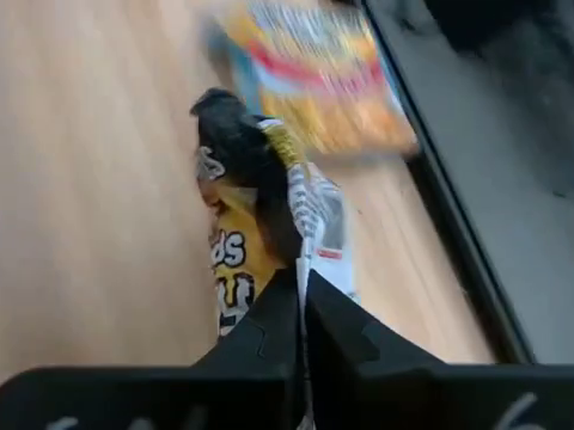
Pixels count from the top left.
Which is more close to camera, the point at column 156, row 335 or the point at column 417, row 363?
[A] the point at column 156, row 335 [B] the point at column 417, row 363
B
Give me the range from the camera to the point at column 78, row 313.
[A] 25.1 in [B] 6.3 in [C] 12.6 in [D] 3.2 in
B
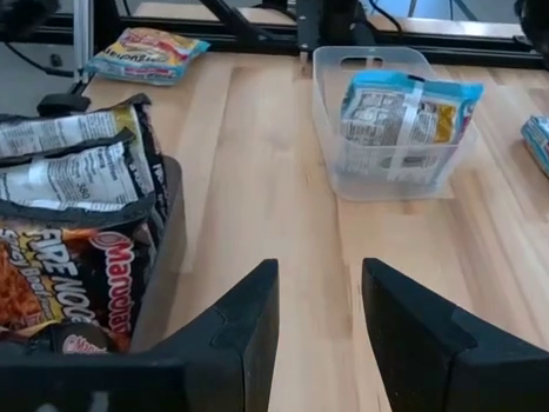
Which is more close to camera, the point at column 24, row 95 or the point at column 116, row 384?
[A] the point at column 116, row 384 [B] the point at column 24, row 95
A
Give me the range from the camera to the point at column 52, row 263.
[A] 14.9 in [B] 8.8 in [C] 25.0 in [D] 5.3 in
B
